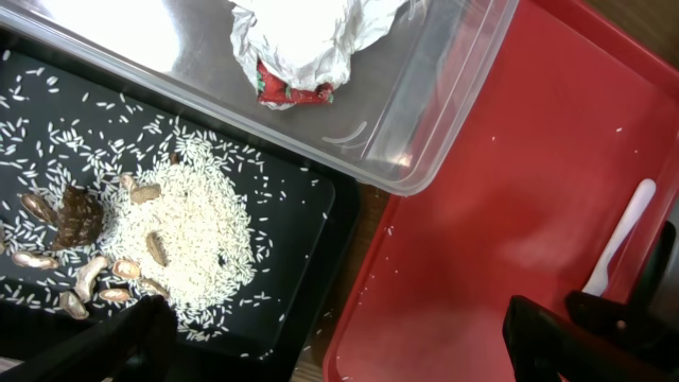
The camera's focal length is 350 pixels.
[request] Project the fingertip-to-black tray near (318, 212) vector onto the approach axis: how long is it?
[reply] around 178 mm
[request] Operator question: is the black tray near (318, 212) to the gripper's left in this view?
[reply] yes
